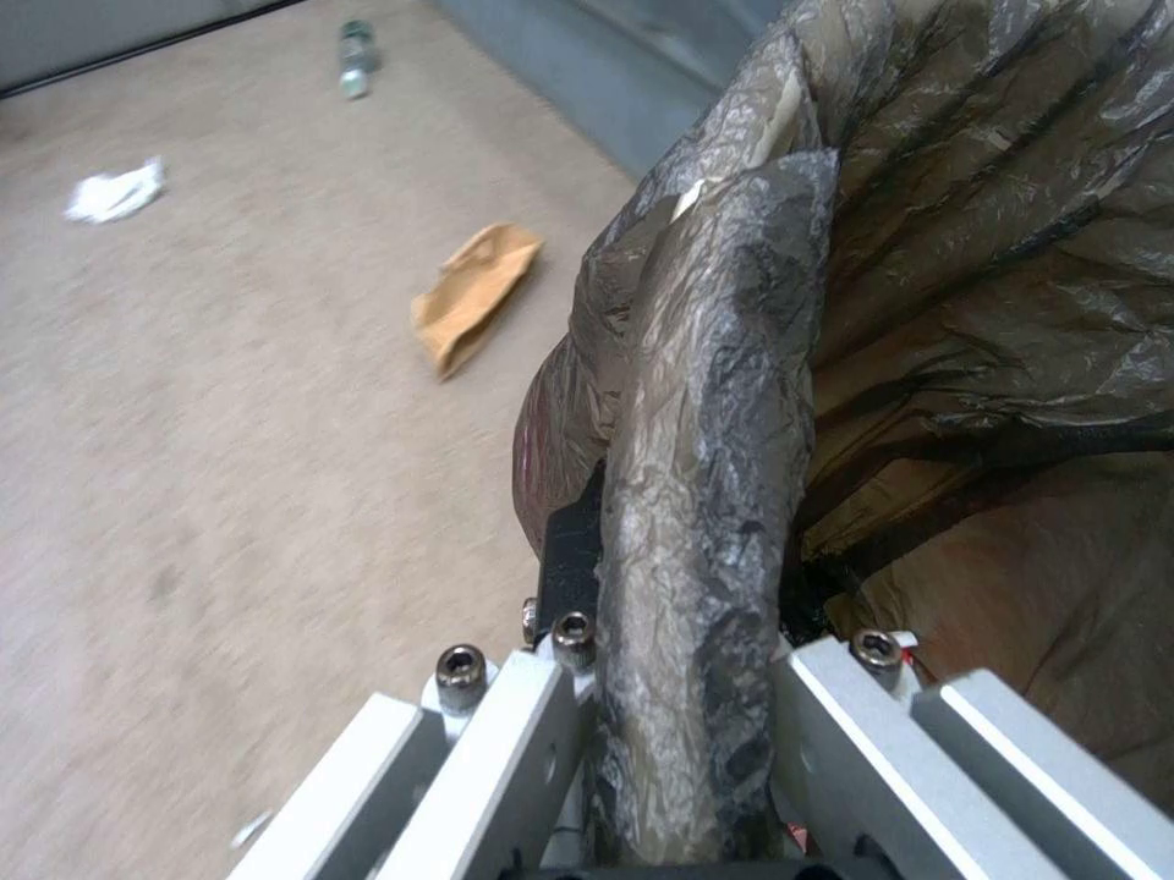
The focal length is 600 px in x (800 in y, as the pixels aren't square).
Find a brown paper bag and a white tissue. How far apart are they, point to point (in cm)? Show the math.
Brown paper bag: at (471, 295), depth ≈ 72.3 cm
White tissue: at (115, 192), depth ≈ 98.8 cm
Offset across the image ≈ 67.5 cm
Depth offset = 98.8 − 72.3 = 26.5 cm
Straight-line distance = √(offset across the image² + depth offset²) = √(67.5² + 26.5²) = 72.5 cm
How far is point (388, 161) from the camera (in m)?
0.97
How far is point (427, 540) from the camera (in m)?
0.58
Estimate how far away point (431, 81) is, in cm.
110.1
